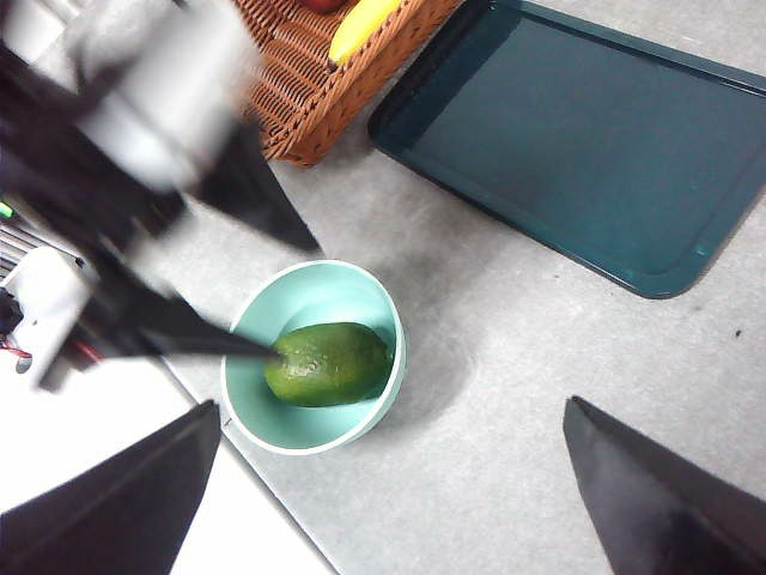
Measured sideways from the fingers, the position of the dark tray at pixel <576, 144> is 127 mm right.
The camera sees the dark tray at pixel <576, 144> at a depth of 374 mm.
Along the tool axis, the bowl at pixel <314, 295> sits beyond the tool tip by 242 mm.
For the fingers to line up with the bowl at pixel <314, 295>, the hand should shift 55 mm left.
For pointing at the dark tray at pixel <576, 144>, the required shift in the wrist image is up.
